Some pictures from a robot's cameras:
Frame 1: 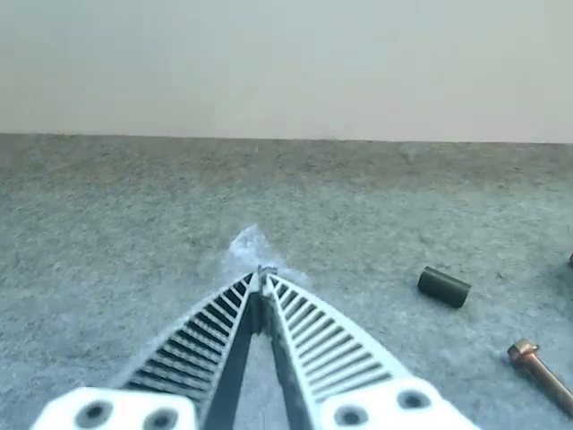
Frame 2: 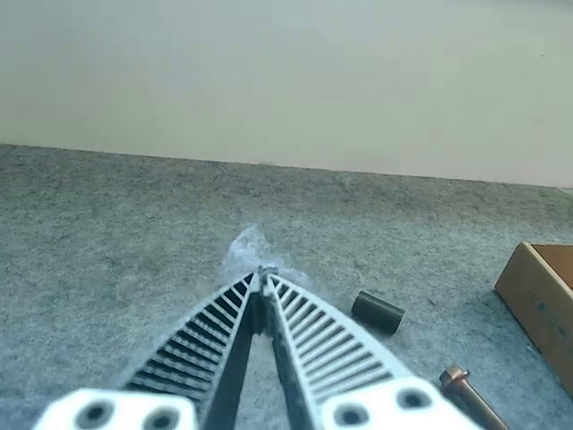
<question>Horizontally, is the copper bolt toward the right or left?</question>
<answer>right</answer>
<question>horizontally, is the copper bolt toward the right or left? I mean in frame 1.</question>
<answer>right</answer>
